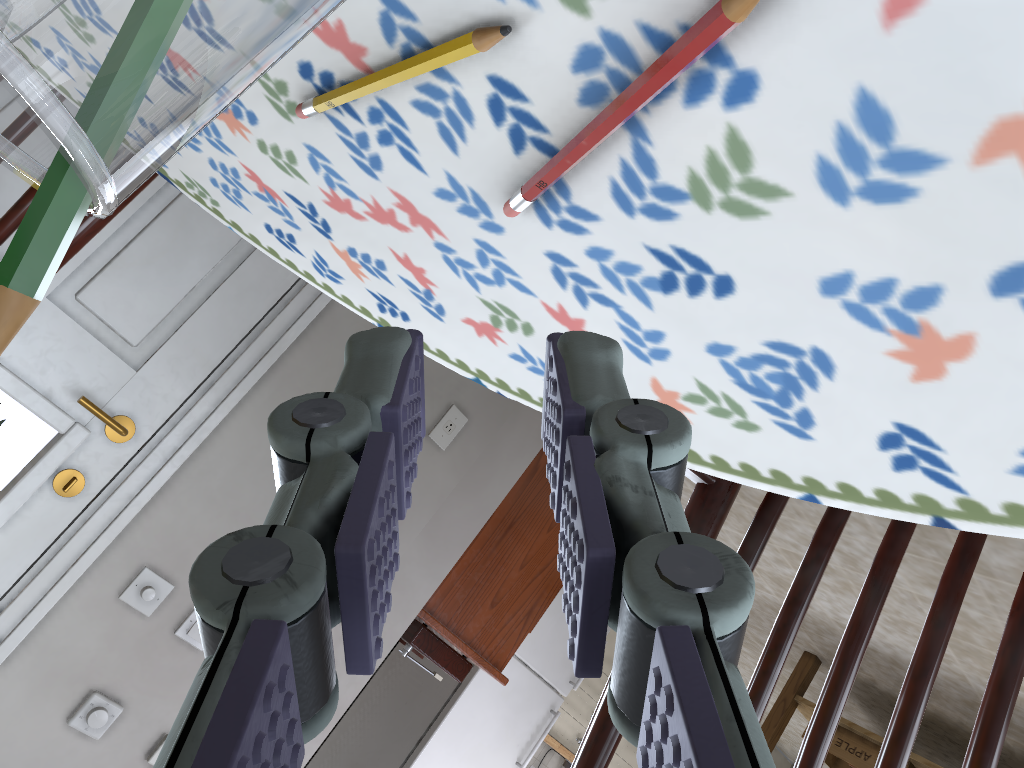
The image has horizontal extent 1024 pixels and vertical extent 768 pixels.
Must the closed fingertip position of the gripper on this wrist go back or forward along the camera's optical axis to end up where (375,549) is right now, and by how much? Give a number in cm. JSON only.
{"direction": "back", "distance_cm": 3.7}

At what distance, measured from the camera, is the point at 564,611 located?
11.7cm

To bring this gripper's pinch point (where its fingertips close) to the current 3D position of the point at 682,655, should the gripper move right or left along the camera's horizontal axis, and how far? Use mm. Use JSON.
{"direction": "right", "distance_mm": 22}

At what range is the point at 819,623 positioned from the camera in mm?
3047

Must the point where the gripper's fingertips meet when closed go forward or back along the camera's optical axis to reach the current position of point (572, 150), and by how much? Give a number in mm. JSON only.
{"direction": "forward", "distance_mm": 141}

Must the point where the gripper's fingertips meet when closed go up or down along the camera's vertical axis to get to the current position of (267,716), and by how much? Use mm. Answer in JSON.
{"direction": "down", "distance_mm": 24}

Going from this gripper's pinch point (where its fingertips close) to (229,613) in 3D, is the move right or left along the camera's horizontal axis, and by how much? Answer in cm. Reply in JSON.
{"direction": "left", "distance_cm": 2.5}

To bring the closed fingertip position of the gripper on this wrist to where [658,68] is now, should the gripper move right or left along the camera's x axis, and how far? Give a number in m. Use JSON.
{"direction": "right", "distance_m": 0.045}

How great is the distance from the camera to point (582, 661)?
0.353 feet

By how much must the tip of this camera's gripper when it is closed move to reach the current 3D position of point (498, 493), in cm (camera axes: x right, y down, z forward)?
(-3.4, 31.1, 229.4)

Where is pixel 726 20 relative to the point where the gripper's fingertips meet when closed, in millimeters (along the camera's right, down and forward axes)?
(56, -96, 60)

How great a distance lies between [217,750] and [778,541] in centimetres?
276.3

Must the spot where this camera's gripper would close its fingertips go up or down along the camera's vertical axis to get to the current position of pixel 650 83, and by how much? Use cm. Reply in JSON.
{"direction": "up", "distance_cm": 9.3}

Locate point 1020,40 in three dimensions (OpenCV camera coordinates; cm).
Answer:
(10.2, -6.9, 16.8)

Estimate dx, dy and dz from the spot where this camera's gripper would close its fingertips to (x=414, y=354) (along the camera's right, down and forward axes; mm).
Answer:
(-12, -14, 3)

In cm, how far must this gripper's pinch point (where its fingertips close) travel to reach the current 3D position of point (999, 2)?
13.4

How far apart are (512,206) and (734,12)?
0.492ft

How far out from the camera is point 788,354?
12.25 inches

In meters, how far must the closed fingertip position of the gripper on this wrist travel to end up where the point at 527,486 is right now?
2.47

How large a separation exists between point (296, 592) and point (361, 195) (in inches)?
14.96
